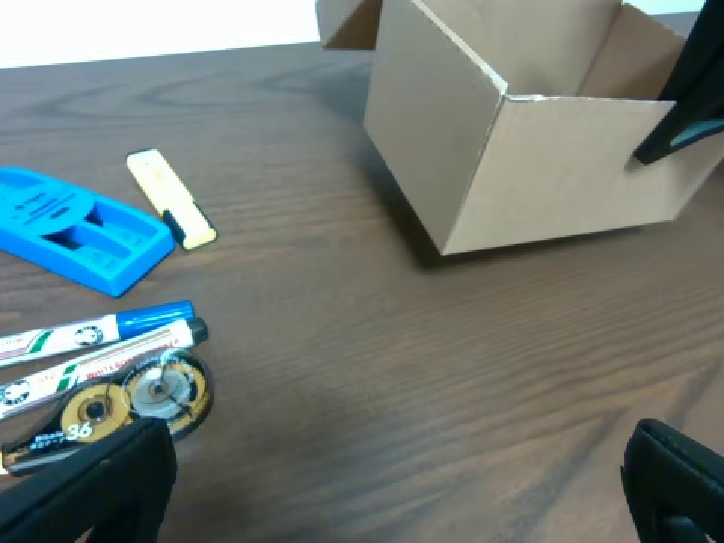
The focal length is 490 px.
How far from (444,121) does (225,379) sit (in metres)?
0.174

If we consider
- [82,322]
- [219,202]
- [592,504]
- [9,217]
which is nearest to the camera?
[592,504]

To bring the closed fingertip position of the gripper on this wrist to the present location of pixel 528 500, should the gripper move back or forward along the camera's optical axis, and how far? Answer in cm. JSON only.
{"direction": "forward", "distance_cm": 12.5}

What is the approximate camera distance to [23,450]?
222 mm

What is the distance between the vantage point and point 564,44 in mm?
346

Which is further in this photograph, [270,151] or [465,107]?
[270,151]

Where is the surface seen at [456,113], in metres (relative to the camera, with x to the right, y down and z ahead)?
(0.045, -0.075, 0.231)

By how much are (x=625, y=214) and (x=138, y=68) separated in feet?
1.590

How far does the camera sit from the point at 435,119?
250mm

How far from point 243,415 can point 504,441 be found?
131 mm

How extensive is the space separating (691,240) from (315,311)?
29.2 cm

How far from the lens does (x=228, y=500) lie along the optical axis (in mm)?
218

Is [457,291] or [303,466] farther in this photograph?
[457,291]

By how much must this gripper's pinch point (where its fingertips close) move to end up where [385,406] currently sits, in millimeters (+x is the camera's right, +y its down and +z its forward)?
(7, 36, 158)

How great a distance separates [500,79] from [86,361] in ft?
0.771

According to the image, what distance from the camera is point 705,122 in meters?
0.238

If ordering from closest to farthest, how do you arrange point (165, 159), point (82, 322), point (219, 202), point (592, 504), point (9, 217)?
point (592, 504), point (82, 322), point (9, 217), point (219, 202), point (165, 159)

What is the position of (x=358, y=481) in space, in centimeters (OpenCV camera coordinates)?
(-0.1, 9.7, 22.5)

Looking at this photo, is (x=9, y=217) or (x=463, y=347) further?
(x=9, y=217)

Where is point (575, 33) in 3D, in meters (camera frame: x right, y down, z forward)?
(0.155, -0.172, 0.343)

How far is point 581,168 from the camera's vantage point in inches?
9.68

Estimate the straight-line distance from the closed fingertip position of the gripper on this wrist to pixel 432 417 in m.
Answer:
0.162

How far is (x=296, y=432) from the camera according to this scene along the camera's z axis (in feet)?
0.793

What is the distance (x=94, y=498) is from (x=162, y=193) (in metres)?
0.298

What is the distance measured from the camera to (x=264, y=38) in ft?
1.894

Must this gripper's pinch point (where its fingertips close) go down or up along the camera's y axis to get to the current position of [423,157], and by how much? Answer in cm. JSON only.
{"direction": "up", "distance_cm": 9.7}

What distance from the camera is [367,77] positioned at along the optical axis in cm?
52.9
